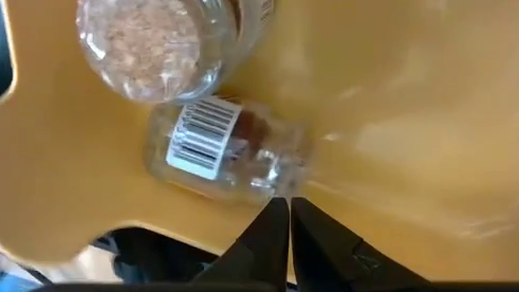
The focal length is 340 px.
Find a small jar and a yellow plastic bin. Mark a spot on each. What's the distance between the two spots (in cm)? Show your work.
Small jar: at (223, 149), depth ≈ 13.0 cm
Yellow plastic bin: at (425, 53), depth ≈ 12.3 cm
Difference in the image plane ≈ 8.1 cm
Depth difference = 13.0 − 12.3 = 0.7 cm
Straight-line distance = √(difference in the image plane² + depth difference²) = √(8.1² + 0.7²) = 8.1 cm
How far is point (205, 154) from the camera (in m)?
0.131
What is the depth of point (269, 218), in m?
0.087
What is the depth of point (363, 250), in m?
0.070
